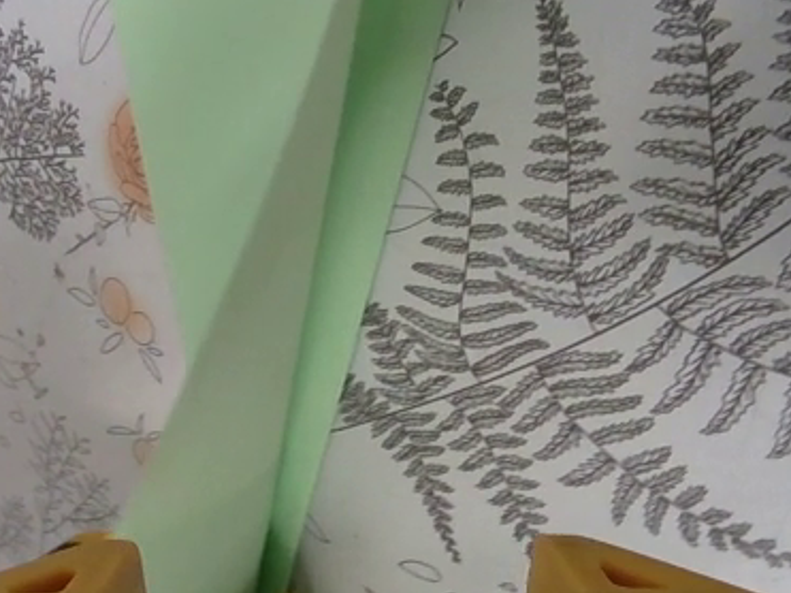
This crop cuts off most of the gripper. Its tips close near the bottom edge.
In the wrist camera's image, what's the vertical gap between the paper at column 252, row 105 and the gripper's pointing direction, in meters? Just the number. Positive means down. -0.029
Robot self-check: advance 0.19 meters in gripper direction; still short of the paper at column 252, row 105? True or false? false
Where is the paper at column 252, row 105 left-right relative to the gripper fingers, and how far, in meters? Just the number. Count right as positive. -0.016
